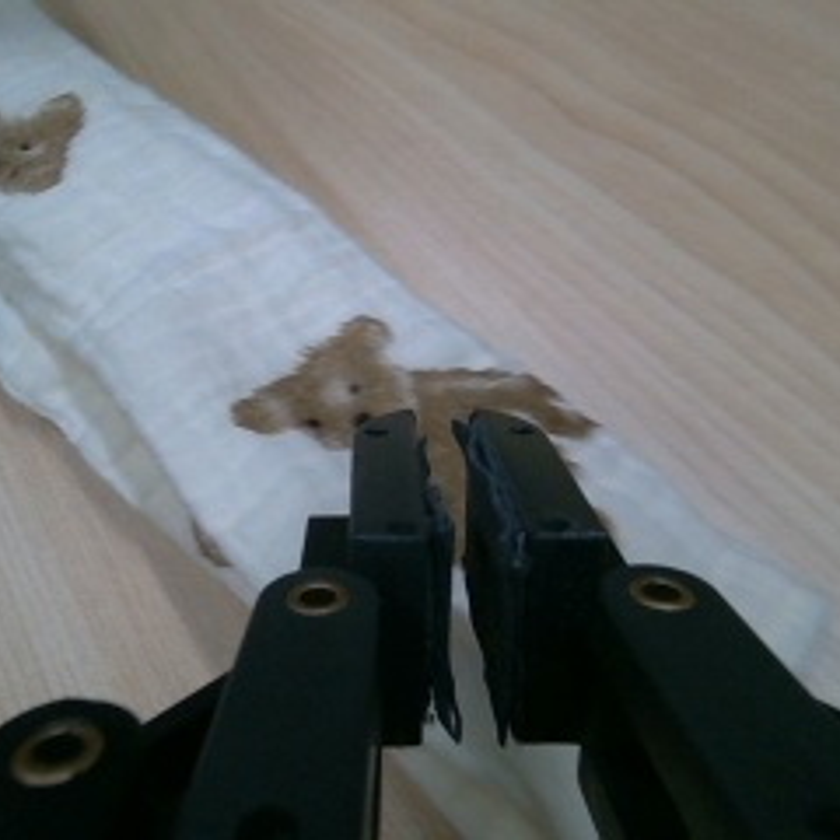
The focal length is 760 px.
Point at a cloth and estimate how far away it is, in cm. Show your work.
Location: (183, 320)
Endpoints: (169, 525), (372, 261)
Span in pixels = sqrt((372 - 169)^2 + (525 - 261)^2) = 333 px
Actual span ≈ 7.3 cm
Distance = focal length * actual span / span in pixels = 760 * 7.3 / 333 = 16.7 cm
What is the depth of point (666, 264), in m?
0.184
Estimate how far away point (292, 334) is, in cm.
15.4
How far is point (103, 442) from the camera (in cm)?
16.4
